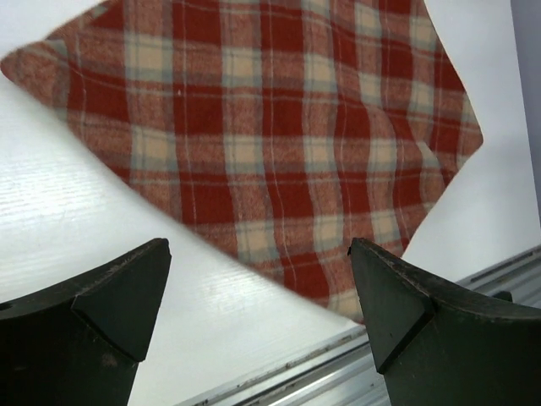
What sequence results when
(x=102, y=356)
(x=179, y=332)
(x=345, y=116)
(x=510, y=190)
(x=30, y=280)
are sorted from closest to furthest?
(x=102, y=356), (x=30, y=280), (x=179, y=332), (x=345, y=116), (x=510, y=190)

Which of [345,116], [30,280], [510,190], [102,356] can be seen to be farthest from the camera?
[510,190]

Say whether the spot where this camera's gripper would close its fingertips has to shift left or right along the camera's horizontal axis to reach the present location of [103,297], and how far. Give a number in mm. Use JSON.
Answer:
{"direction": "left", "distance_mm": 41}

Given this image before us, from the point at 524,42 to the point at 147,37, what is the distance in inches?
27.59

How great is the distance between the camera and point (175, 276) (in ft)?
1.037

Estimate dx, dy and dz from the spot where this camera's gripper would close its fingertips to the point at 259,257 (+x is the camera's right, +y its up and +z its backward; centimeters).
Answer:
(-0.8, -3.6, -19.8)

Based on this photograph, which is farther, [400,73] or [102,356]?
[400,73]

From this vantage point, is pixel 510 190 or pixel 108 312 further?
pixel 510 190

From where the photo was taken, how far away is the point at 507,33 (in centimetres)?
59.4

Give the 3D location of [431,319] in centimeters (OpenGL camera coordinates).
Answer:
(3.7, -2.6, -7.6)

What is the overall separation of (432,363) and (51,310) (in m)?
0.087

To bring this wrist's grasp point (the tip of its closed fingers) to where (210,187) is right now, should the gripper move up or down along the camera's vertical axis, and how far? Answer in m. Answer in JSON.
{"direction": "up", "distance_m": 0.036}

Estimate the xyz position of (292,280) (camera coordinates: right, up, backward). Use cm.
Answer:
(2.1, -7.9, -35.8)

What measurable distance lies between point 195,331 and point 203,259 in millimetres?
71

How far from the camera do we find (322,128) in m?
0.391

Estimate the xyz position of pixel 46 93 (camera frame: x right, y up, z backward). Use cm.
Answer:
(-18.5, 9.4, -26.8)

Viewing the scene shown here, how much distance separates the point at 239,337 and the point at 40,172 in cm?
23.8

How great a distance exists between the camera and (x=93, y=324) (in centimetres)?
8.7

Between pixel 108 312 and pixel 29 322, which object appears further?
pixel 108 312

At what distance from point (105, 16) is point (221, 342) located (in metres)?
0.327

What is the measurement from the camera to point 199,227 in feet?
1.050

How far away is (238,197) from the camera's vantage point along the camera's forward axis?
1.114 feet

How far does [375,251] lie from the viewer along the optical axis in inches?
4.73

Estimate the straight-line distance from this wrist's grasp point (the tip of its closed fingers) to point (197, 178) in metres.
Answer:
0.192

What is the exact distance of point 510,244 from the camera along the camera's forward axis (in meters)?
0.578

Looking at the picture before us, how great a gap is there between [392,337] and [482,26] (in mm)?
662

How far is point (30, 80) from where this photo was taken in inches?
10.37
